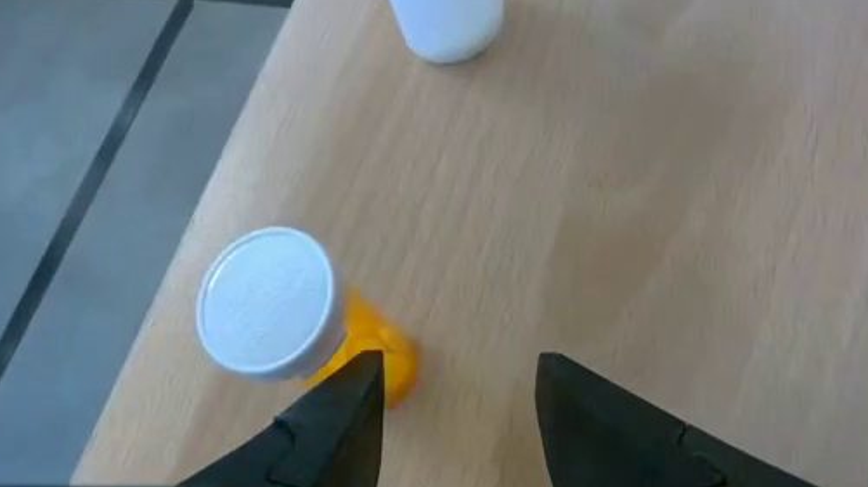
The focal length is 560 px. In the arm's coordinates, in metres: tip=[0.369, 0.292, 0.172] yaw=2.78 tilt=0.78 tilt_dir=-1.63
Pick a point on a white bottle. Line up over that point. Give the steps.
White bottle: at (442, 7)
Spot straight below the gripper: (497, 406)
Offset right in the image ≈ -0.005 m
Offset up in the image ≈ 0.107 m
Image right, in the arm's axes = (cos(yaw), sin(yaw)) = (cos(2.78), sin(2.78)) = (-0.935, 0.354)
Image up, in the arm's axes = (-sin(yaw), cos(yaw)) = (-0.354, -0.935)
Move = offset right · image right + offset up · image up = -0.005 · (-0.935, 0.354) + 0.107 · (-0.354, -0.935) = (-0.033, -0.102) m
Goal = tip + move = (0.369, 0.292) + (-0.033, -0.102) = (0.336, 0.190) m
Distance to move = √((-0.033)² + (-0.102)²) = 0.107 m
Already lined up (within 0.02 m)? 0.107 ≥ 0.02, so no
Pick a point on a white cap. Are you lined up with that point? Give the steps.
White cap: at (278, 312)
Spot straight below the gripper: (497, 406)
Offset right in the image ≈ -0.026 m
Offset up in the image ≈ 0.006 m
Image right, in the arm's axes = (cos(yaw), sin(yaw)) = (cos(2.78), sin(2.78)) = (-0.935, 0.354)
Image up, in the arm's axes = (-sin(yaw), cos(yaw)) = (-0.354, -0.935)
Move = offset right · image right + offset up · image up = -0.026 · (-0.935, 0.354) + 0.006 · (-0.354, -0.935) = (0.022, -0.015) m
Goal = tip + move = (0.369, 0.292) + (0.022, -0.015) = (0.391, 0.277) m
Distance to move = √(0.022² + (-0.015)²) = 0.027 m
Lined up (within 0.02 m)? 0.027 ≥ 0.02, so no
